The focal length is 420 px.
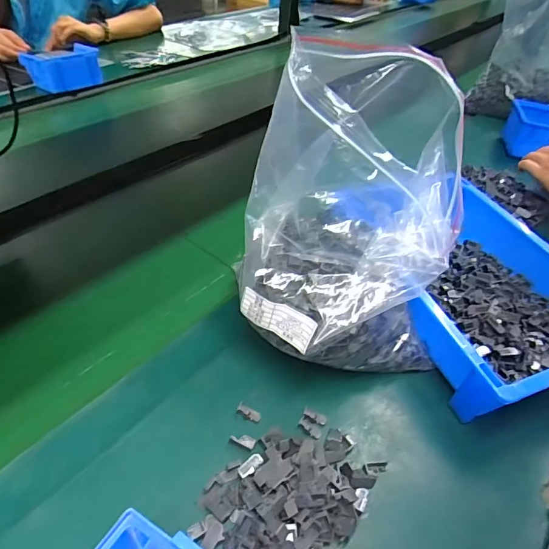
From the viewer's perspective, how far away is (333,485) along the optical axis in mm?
336

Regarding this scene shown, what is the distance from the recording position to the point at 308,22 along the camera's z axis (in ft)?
5.10

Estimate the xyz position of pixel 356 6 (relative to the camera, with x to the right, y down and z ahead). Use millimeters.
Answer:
(352, -1143, 1813)

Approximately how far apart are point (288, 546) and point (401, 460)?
12.4 cm

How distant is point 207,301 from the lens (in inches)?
18.94

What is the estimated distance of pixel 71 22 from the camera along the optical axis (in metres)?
1.09

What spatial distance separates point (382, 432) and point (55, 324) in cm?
34.8

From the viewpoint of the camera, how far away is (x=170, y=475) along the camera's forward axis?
13.36 inches

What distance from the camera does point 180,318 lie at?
460 millimetres

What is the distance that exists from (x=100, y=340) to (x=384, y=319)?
0.28 m

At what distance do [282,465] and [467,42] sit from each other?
2.52 m

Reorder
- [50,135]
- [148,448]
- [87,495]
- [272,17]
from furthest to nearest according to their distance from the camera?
[272,17] > [50,135] > [148,448] > [87,495]

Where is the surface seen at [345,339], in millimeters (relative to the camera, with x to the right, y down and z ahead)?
(61, 57, 368)

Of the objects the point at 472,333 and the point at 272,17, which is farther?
the point at 272,17

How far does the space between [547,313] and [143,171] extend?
1.954 feet

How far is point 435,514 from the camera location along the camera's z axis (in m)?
0.34

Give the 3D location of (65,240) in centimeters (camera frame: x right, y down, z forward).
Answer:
(-30.1, -5.0, 61.3)

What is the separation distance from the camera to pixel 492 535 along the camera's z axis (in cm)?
33.2

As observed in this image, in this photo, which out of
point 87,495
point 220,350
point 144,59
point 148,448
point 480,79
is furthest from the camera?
point 144,59

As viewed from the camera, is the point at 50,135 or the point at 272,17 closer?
the point at 50,135

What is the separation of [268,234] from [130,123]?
716mm

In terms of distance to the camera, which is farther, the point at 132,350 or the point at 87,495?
the point at 132,350

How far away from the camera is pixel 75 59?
855 mm
